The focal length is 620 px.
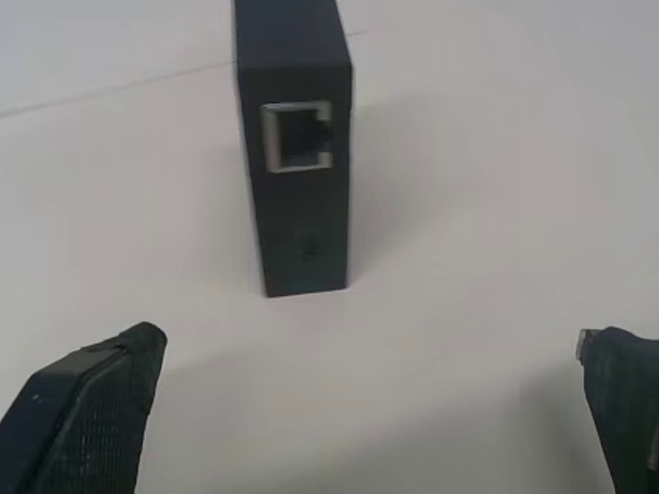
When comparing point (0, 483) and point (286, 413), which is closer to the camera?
point (0, 483)

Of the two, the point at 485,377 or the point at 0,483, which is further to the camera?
the point at 485,377

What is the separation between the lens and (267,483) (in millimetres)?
104

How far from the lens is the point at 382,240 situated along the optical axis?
149 millimetres

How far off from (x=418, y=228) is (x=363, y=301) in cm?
2.6

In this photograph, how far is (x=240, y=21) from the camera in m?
0.115

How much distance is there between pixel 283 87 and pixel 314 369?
55mm

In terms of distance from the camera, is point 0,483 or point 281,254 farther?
point 281,254

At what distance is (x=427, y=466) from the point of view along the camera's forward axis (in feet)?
0.350

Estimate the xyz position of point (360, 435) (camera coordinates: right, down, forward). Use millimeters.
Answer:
(6, 35, 113)

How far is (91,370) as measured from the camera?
0.074m

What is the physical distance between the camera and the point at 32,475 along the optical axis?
5.8 cm

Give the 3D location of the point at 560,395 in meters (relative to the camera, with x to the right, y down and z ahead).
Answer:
(0.043, 0.028, 0.114)

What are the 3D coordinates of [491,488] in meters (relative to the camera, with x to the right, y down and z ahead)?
(0.027, 0.041, 0.102)

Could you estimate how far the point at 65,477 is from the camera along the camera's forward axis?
0.063m

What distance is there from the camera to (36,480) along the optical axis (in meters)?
0.058

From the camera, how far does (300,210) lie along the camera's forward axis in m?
0.122

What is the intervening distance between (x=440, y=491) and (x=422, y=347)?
3.2 cm

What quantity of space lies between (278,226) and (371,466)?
0.049m

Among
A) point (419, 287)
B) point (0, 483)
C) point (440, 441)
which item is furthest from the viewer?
point (419, 287)

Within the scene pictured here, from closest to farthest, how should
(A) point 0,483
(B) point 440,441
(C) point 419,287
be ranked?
(A) point 0,483, (B) point 440,441, (C) point 419,287
